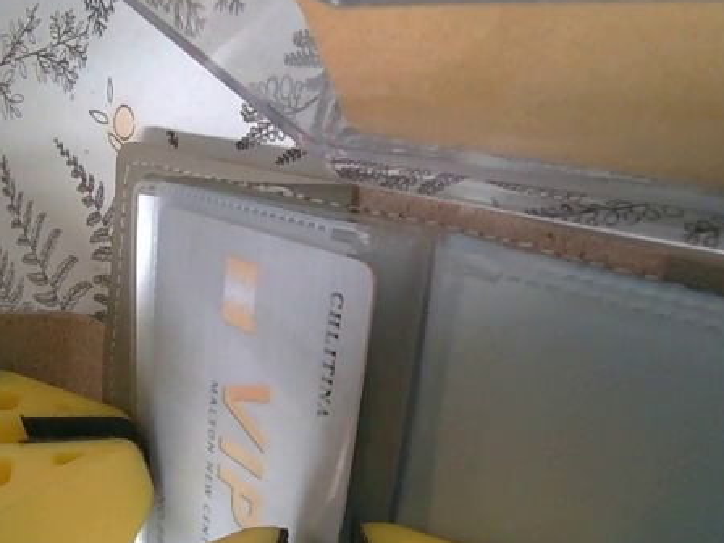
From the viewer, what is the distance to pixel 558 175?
0.077 m

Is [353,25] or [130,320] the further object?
[130,320]

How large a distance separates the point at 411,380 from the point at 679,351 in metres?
0.031

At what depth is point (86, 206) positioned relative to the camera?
14.2 cm

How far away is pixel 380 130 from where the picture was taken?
8.2cm

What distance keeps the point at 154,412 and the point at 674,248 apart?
0.094 m

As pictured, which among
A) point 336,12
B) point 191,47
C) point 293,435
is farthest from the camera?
point 191,47

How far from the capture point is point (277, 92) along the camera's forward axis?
0.106m

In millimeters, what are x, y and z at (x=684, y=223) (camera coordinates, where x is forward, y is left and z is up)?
(71, -35, 5)

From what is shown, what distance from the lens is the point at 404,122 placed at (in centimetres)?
7.8

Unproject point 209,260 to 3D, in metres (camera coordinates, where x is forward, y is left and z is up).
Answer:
(0.104, 0.025, 0.002)

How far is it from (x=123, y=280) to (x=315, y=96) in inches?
2.39

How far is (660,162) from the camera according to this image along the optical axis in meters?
0.066

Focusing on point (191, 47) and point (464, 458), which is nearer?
point (464, 458)

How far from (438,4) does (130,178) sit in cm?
9.1

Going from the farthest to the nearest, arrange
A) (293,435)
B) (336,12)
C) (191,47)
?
(191,47)
(293,435)
(336,12)

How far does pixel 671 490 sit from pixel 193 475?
0.256ft

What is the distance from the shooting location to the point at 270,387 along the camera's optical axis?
0.094 m

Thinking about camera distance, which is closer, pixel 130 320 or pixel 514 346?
pixel 514 346

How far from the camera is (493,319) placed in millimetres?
75

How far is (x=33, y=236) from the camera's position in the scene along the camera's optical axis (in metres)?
0.157

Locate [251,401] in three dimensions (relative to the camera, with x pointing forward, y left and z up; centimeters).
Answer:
(9.7, 1.7, -2.0)

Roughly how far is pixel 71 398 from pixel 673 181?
11.5 centimetres
